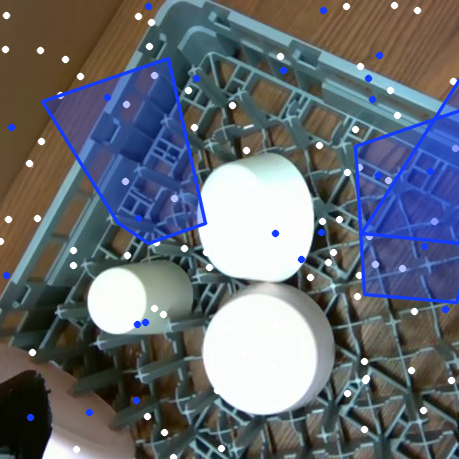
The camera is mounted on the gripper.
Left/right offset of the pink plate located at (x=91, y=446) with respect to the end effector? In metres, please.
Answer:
0.123 metres left or so.
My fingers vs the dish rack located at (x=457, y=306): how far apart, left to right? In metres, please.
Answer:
0.186 metres right, approximately.
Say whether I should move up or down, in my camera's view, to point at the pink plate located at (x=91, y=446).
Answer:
It's down.
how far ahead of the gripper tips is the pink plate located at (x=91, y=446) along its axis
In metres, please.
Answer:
It's 0.156 metres.
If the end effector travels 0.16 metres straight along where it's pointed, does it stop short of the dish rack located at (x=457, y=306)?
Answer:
Yes.
